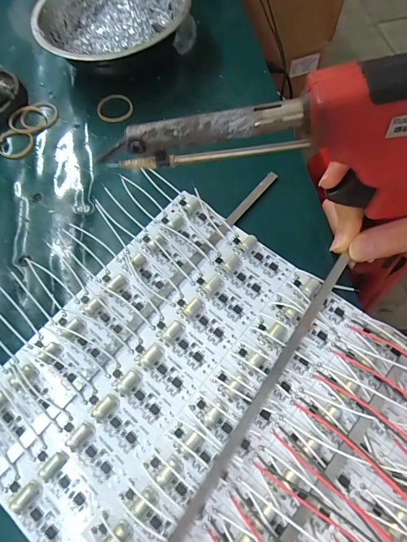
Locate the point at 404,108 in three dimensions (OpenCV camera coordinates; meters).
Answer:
(0.085, -0.068, 0.147)

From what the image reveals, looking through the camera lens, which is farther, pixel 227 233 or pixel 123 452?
pixel 227 233

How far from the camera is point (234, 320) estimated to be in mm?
207

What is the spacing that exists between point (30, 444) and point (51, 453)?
1.2 centimetres

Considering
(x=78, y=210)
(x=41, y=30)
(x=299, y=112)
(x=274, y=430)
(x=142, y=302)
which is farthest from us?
(x=41, y=30)

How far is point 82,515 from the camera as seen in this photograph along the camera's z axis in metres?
0.170

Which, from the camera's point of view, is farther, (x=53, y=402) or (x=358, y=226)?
(x=358, y=226)

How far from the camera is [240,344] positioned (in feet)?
0.659

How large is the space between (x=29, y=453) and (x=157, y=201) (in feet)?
0.543

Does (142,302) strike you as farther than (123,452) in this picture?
Yes

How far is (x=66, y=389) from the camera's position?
0.632ft

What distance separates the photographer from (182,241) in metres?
0.229

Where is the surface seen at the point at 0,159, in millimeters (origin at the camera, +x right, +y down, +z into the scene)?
(-162, -89, 278)

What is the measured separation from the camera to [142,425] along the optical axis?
7.30 inches

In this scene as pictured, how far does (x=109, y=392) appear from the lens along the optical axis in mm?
193

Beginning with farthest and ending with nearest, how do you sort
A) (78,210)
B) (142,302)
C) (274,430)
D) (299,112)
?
(78,210) > (142,302) > (274,430) > (299,112)

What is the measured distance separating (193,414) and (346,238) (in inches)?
5.34

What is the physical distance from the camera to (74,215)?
246 millimetres

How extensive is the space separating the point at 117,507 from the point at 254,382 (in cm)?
9.1

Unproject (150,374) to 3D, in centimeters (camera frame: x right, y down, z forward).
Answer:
(-3.0, 5.8, 19.6)

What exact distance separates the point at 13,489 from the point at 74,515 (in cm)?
3.4

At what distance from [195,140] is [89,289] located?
4.39 inches

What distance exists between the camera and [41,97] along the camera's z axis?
12.19 inches
